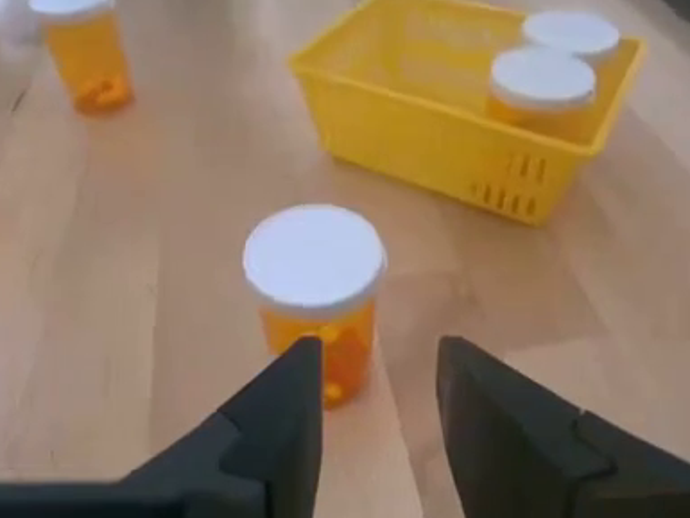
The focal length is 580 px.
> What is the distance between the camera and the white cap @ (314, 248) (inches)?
7 in
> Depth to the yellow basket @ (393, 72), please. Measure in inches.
14 in
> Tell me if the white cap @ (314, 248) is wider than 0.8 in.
Yes
